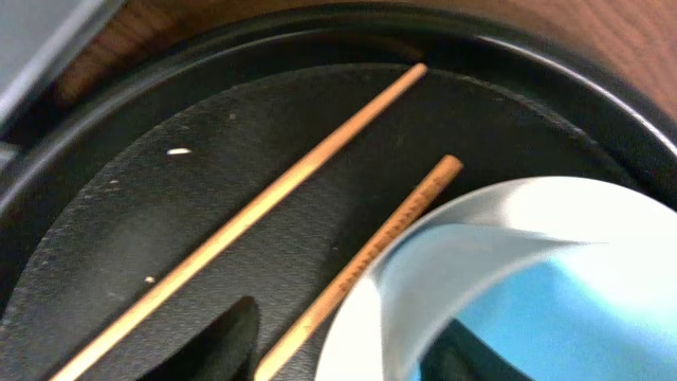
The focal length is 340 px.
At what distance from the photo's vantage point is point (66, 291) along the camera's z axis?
143 mm

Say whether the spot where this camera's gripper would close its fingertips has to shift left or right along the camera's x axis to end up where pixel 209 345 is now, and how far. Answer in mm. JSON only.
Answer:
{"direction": "left", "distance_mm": 24}

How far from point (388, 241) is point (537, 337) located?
84mm

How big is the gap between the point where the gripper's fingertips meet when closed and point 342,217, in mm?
61

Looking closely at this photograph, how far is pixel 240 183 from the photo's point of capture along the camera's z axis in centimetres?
14.7

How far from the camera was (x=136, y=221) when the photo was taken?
14.4cm

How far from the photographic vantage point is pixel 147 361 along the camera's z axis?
0.148 m

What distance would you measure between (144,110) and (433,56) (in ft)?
0.390

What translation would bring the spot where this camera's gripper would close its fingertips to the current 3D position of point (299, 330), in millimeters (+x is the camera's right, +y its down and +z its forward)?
(-15, 26, 54)

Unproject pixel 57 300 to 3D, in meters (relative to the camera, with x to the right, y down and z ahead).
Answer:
(-0.117, 0.046, 0.143)

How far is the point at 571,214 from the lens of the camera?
0.478 ft

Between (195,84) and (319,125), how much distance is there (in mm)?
52

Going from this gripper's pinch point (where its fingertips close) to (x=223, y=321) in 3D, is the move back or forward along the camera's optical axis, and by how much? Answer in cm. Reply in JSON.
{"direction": "back", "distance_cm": 1.8}

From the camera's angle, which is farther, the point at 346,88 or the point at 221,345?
the point at 346,88

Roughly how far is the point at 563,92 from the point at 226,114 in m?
0.145

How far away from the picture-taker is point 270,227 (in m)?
0.149

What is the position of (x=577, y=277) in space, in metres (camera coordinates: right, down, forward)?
(0.112, 0.041, 0.157)

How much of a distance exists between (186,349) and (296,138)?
0.099 metres

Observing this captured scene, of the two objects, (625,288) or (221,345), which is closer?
(221,345)

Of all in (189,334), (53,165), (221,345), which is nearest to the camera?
(221,345)

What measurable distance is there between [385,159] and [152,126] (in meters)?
0.098

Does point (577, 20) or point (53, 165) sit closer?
point (53, 165)

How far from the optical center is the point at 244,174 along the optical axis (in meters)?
0.147

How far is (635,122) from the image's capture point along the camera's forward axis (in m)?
0.143

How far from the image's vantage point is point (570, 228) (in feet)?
0.491

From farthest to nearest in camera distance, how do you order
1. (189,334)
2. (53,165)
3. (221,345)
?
(189,334) > (53,165) > (221,345)

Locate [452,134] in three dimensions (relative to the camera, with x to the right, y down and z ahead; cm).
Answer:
(5.2, -2.4, 15.3)
